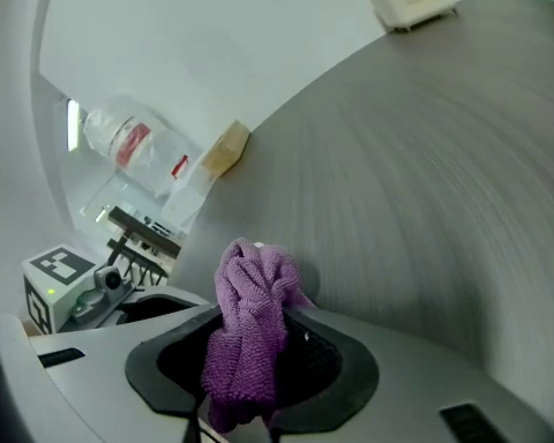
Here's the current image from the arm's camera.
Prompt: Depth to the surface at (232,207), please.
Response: roughly 13.3 in

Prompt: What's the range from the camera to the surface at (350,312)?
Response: roughly 4.1 in

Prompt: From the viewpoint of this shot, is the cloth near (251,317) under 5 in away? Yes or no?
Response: yes

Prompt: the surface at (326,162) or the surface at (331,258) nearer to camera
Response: the surface at (331,258)

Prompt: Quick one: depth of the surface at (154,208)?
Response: roughly 140.6 in

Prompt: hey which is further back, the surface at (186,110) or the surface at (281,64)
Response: the surface at (186,110)

